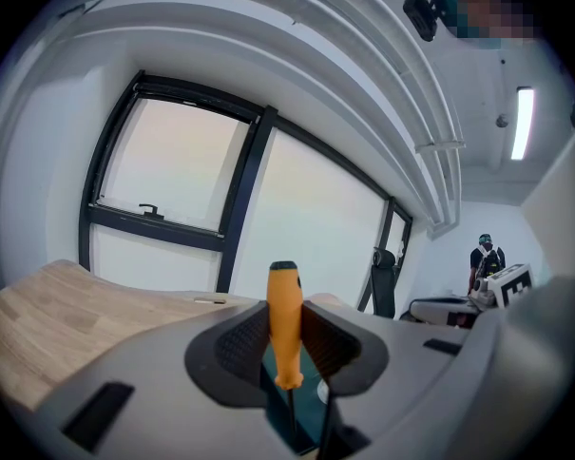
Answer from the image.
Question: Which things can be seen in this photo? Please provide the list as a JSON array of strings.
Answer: ["screwdriver", "black gripper fingers", "wood-patterned surface", "windows with dark frames", "ceiling pipes", "ceiling light", "black chair", "person in the background"]

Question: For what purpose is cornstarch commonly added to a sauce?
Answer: Cornstarch is commonly added to a sauce in order to thicken it.

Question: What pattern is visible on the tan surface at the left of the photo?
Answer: Wood grain

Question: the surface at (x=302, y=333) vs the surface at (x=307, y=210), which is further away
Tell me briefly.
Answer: My answer is the surface at (x=307, y=210).

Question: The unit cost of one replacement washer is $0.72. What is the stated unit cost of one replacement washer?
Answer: The stated unit cost of one replacement washer is $0.72.

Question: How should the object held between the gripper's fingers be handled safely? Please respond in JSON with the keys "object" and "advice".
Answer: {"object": "screwdriver", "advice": "Grip it firmly by the handle, keep the shaft pointed away from people, and set it down gently on a stable surface."}

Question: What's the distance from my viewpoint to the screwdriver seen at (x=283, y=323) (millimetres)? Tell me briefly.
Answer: That's 91 mm.

